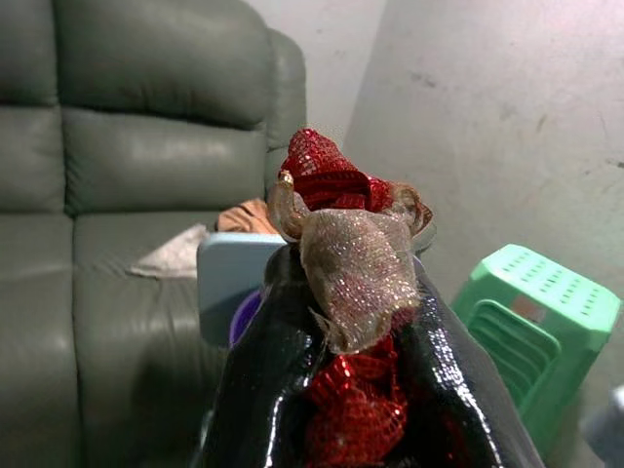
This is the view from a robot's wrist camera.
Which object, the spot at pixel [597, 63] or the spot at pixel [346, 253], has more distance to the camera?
It's the spot at pixel [597, 63].
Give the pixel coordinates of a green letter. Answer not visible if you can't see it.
not visible
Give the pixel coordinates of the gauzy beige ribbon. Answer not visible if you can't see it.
[360, 274]
